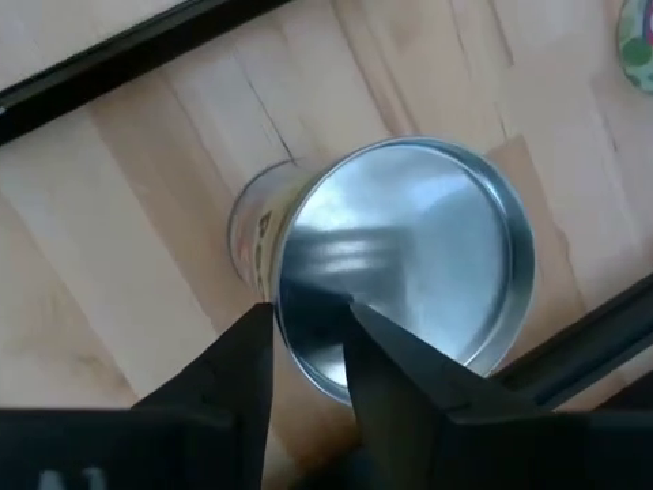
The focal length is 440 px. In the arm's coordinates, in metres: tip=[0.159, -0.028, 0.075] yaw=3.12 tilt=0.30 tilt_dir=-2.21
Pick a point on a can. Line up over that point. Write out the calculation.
Can: pixel (393, 230)
Spot straight below the gripper: (309, 323)
Error right in the picture ≈ 0.019 m
Error up in the picture ≈ 0.023 m
Picture right, in the arm's axes = (cos(yaw), sin(yaw)) = (cos(3.12), sin(3.12)) = (-1.000, 0.022)
Picture up, in the arm's axes = (-sin(yaw), cos(yaw)) = (-0.022, -1.000)
Move = error right · picture right + error up · picture up = 0.019 · (-1.000, 0.022) + 0.023 · (-0.022, -1.000) = (-0.020, -0.023) m
Target = tip + move = (0.159, -0.028) + (-0.020, -0.023) = (0.139, -0.051) m
Length of the move = √((-0.020)² + (-0.023)²) = 0.030 m
Lined up before the move (within 0.02 m)? 0.030 ≥ 0.02, so no
